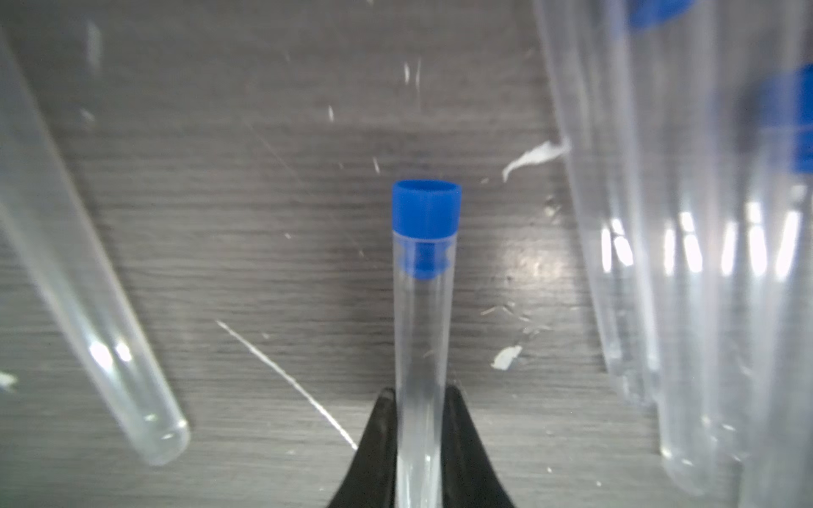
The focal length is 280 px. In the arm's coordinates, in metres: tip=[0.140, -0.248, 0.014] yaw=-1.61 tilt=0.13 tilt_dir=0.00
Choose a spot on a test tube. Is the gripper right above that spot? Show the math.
Test tube: at (77, 305)
Where the gripper would land: (410, 389)
Offset right in the picture ≈ -0.112 m
Offset up in the picture ≈ 0.030 m
Picture right, in the arm's axes = (cos(yaw), sin(yaw)) = (cos(-1.61), sin(-1.61)) = (-0.039, -0.999)
Picture up, in the arm's axes = (-sin(yaw), cos(yaw)) = (0.999, -0.039)
Move = offset right × picture right + offset up × picture up = -0.112 × (-0.039, -0.999) + 0.030 × (0.999, -0.039) = (0.034, 0.111) m
Target = tip + move = (0.140, -0.248) + (0.034, 0.111) = (0.174, -0.137) m
Length of the move = √(0.034² + 0.111²) = 0.116 m
Lined up (within 0.02 m)? 0.116 ≥ 0.02, so no
